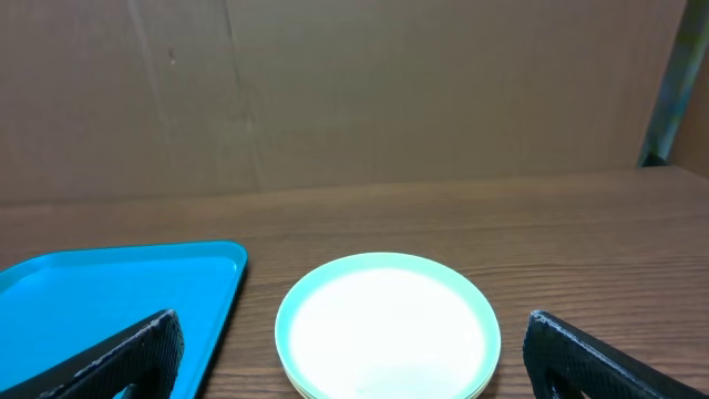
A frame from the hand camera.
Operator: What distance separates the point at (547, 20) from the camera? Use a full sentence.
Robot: The estimated depth of the point at (547, 20) from the camera is 20.8 inches.
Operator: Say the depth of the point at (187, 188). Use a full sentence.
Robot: The depth of the point at (187, 188) is 25.7 inches.
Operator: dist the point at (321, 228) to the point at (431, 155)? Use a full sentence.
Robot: The real-world distance between the point at (321, 228) and the point at (431, 155) is approximately 9.5 inches.
